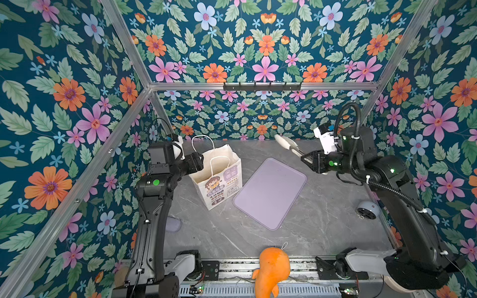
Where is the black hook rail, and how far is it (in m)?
(240, 87), 0.936 m
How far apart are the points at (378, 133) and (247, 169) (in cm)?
74.4
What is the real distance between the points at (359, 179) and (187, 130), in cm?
105.0
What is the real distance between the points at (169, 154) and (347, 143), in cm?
48.0
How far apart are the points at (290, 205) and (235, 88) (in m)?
0.664
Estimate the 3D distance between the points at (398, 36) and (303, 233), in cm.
96.8
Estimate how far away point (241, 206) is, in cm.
93.8
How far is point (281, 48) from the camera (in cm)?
81.6
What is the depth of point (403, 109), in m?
0.823
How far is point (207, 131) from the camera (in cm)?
121.2
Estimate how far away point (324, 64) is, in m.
0.876
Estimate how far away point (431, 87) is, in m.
0.694
